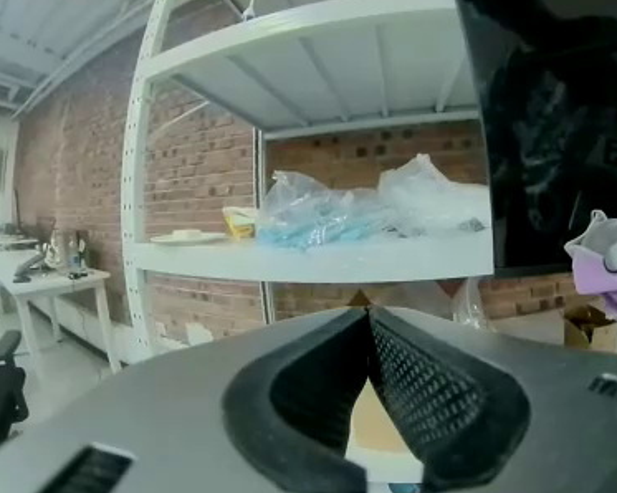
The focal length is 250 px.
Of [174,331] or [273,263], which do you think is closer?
[273,263]

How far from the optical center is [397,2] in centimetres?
26.3

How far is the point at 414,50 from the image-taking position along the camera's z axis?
40.8 cm

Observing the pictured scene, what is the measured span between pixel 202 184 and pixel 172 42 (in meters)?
1.100

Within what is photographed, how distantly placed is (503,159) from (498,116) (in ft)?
0.166

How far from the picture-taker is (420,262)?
30.4cm

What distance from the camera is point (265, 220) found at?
0.393 metres

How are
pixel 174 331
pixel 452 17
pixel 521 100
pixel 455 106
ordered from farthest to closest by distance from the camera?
pixel 174 331 → pixel 455 106 → pixel 452 17 → pixel 521 100

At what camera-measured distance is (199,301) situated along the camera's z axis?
140.0 centimetres

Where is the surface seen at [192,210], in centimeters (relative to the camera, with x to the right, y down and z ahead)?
(-61.8, -16.9, 131.4)

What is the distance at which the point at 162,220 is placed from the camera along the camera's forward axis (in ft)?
4.638

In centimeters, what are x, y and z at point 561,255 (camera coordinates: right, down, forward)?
(28.0, 2.7, 19.7)

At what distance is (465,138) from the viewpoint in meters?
0.797

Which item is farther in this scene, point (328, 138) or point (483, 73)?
point (328, 138)

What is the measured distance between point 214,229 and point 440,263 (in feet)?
3.855

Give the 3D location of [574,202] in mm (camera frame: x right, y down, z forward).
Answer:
(289, -32, 176)

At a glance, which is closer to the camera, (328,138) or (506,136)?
(506,136)

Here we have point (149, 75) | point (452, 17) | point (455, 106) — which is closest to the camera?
point (452, 17)

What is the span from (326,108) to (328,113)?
4.8 cm

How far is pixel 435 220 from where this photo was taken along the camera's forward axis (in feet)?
1.386

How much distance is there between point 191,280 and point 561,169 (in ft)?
5.113

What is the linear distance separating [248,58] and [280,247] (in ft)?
1.430

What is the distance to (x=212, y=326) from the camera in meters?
1.391
